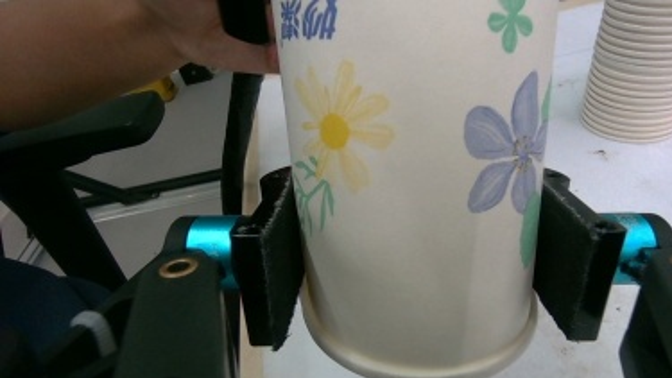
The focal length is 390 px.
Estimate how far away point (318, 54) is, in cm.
7.1
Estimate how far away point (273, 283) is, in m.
0.080
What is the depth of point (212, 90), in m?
2.278
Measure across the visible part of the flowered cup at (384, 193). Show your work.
True span ≈ 5.2 cm
Opposite edges: (296, 193), (538, 193)
Apparent span = 538 - 296 = 242 px
